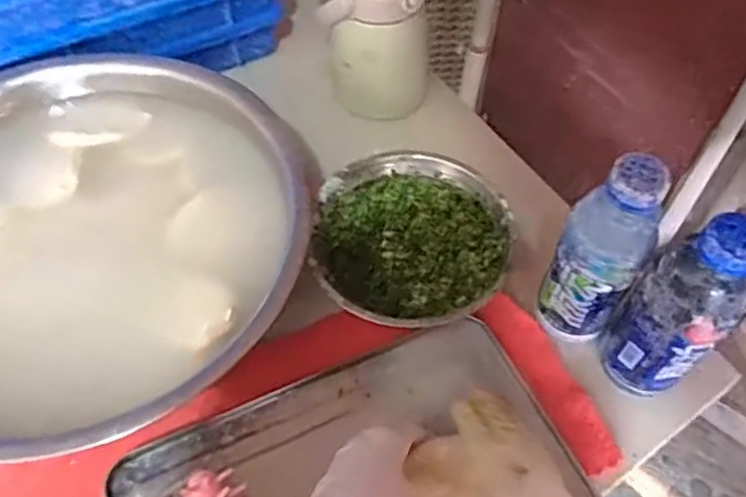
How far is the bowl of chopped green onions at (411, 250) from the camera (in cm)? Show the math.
Opposite edges: (310, 238), (515, 238)
Physical size ~ 19.4 cm
Apparent size = 515 - 310 = 205 px
Focal length ~ 660 px
Depth = focal length * physical size / apparent size = 660 * 19.4 / 205 = 62.5 cm
